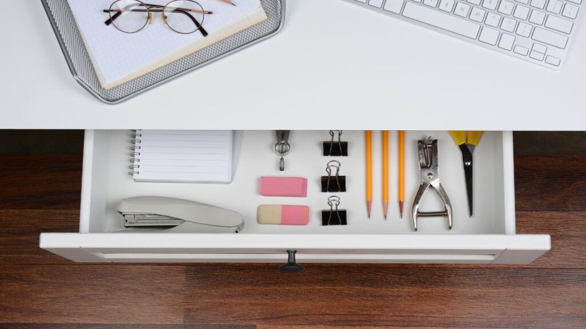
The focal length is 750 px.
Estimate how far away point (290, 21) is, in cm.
77.5
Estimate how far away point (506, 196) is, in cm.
81.1
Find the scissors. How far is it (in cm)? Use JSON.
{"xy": [467, 159], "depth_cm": 87.9}
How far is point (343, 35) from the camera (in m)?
0.77
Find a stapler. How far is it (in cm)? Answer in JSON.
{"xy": [178, 216], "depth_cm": 84.8}
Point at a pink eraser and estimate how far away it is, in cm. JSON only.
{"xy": [283, 214], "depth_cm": 87.8}
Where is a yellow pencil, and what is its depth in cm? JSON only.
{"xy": [369, 172], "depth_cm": 88.3}
